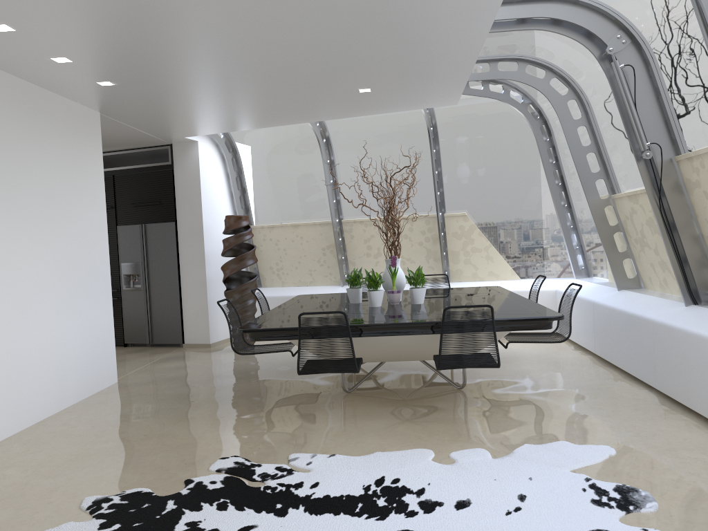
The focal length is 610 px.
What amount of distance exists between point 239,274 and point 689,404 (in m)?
5.77

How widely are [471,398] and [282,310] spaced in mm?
1969

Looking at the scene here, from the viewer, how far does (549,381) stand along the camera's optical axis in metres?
5.68

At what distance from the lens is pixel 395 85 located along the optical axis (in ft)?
19.8

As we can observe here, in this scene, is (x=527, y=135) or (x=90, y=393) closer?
(x=90, y=393)

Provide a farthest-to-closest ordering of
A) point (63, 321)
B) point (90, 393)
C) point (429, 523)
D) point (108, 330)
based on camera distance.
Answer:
point (108, 330) > point (90, 393) > point (63, 321) > point (429, 523)

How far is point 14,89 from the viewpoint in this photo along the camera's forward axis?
508 cm

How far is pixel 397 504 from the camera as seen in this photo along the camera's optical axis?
10.4ft

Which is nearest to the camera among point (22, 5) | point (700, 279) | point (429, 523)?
point (429, 523)

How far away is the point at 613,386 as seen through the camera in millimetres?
5390

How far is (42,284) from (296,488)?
3236mm

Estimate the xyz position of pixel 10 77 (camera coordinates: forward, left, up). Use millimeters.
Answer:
(5025, 2819, 1544)

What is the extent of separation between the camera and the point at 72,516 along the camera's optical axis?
3264 mm

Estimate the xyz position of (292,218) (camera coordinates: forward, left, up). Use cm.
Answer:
(948, 95, 73)

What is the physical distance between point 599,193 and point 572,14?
264cm

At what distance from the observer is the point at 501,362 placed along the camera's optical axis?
6628mm

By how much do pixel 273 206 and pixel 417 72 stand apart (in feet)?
14.4

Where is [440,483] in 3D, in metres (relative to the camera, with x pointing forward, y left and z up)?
(3.42, -0.48, -1.22)

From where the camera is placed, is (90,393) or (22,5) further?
(90,393)

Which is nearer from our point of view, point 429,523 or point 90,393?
point 429,523

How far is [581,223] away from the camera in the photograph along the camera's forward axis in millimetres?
8042

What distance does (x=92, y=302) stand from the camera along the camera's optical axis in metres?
6.18

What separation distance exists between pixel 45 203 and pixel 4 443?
2064 millimetres
